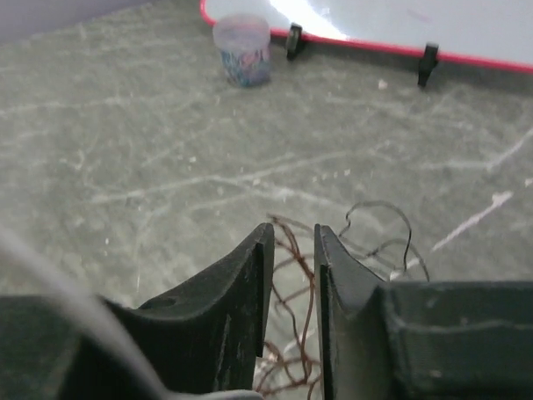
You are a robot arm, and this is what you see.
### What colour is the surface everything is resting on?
The surface is grey with some whitish streaks.

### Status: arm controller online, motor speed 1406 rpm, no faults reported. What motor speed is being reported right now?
1406 rpm

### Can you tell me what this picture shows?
It shows dark gripper jaws over a streaky grey surface, with thin brown and dark wire-like strands between and beside them, and a small translucent cup and a red-edged white board at the top.

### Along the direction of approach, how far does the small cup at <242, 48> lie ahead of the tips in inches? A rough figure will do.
approx. 11 inches

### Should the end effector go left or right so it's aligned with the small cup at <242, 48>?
left

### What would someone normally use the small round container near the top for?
A small cup like that is normally used to hold a drink or small items.

